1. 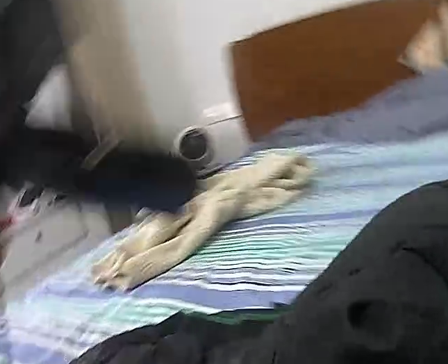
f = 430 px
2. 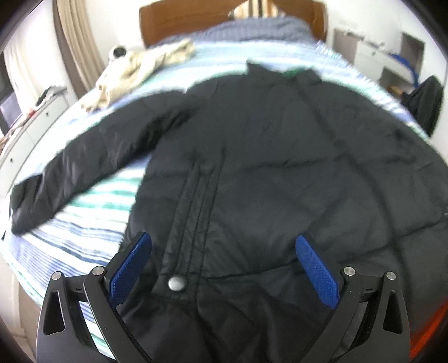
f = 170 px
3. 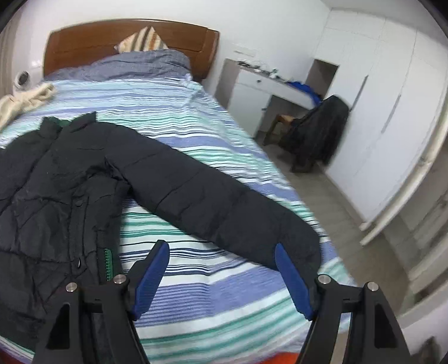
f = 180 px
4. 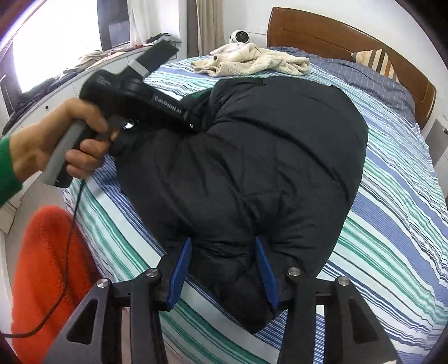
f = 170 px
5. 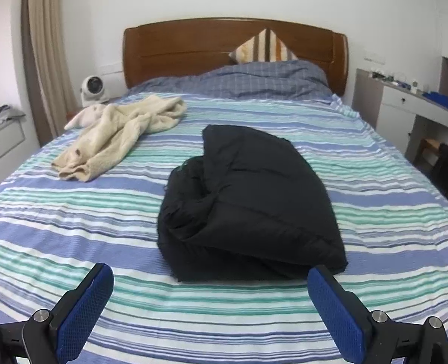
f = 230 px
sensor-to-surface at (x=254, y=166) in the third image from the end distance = 0.53 metres
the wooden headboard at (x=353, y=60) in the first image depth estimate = 1.74 metres
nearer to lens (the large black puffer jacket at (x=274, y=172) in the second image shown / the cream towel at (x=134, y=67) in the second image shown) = the large black puffer jacket
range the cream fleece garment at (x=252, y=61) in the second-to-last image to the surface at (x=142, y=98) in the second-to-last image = 0.65 metres
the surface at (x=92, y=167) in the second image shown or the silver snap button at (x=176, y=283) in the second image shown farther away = the surface at (x=92, y=167) in the second image shown
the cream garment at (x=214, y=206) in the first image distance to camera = 0.93 metres
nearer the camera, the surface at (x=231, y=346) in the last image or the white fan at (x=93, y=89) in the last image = the surface at (x=231, y=346) in the last image
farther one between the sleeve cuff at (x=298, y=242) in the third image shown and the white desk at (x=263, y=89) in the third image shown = the white desk
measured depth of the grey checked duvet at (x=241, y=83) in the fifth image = 1.37 metres
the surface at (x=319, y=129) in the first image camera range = 1.80 metres
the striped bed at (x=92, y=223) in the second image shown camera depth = 0.17 metres
